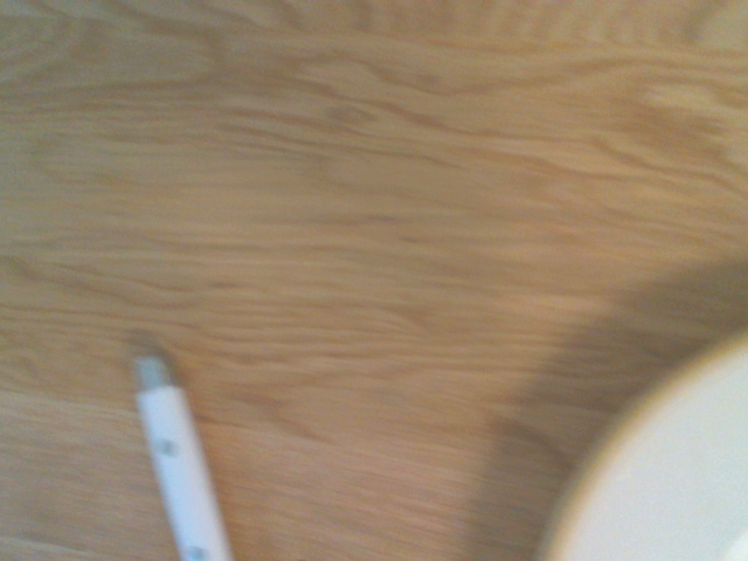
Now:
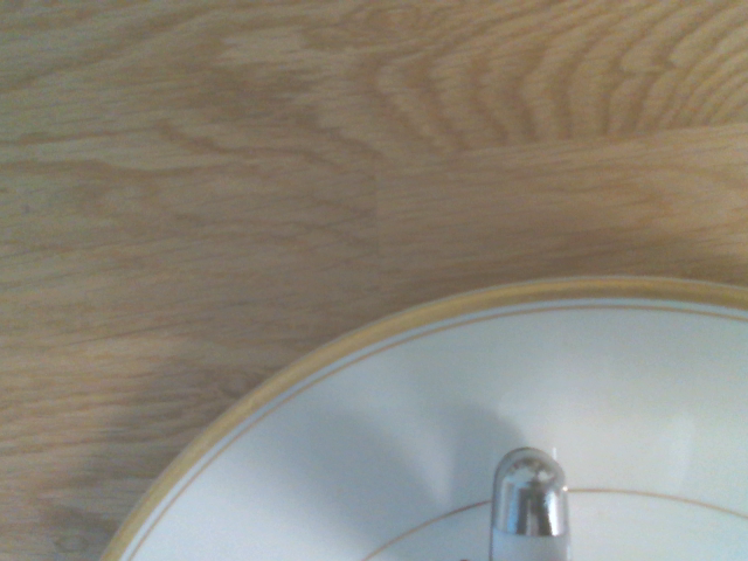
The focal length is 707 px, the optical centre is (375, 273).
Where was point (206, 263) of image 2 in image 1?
[639, 251]
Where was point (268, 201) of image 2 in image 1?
[696, 212]
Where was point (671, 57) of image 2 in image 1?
out of view
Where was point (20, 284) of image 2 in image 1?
[481, 244]
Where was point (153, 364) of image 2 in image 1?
[588, 319]
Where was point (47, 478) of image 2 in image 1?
[488, 393]
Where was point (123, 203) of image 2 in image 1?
[574, 197]
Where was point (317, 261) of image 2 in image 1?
[734, 262]
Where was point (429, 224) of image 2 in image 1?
out of view
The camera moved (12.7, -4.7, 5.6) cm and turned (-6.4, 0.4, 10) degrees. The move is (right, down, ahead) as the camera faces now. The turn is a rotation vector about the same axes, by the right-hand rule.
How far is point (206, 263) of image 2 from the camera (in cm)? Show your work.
Same point in image 1: (639, 251)
Lens distortion: small
Without the rotation = (639, 251) rotated by (6.4, -0.4, -10) degrees = (622, 126)
Parallax in x = 622 - 206 = 416 px
Pixels from centre = 622 - 375 = 247 px
Depth = (focal length * move right - pixels from centre * move ahead) / parallax = (707 * 12.7 - 247 * 5.6) / 416 = (8978.9 - 1383.2) / 416 = 7595.7 / 416 = 18.3 cm
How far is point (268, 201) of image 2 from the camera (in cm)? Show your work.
Same point in image 1: (696, 212)
Lens distortion: small
Without the rotation = (696, 212) rotated by (6.4, -0.4, -10) degrees = (674, 76)
Parallax in x = 674 - 268 = 406 px
Pixels from centre = 674 - 375 = 299 px
Depth = (focal length * move right - pixels from centre * move ahead) / parallax = (707 * 12.7 - 299 * 5.6) / 406 = (8978.9 - 1674.4) / 406 = 7304.5 / 406 = 18.0 cm
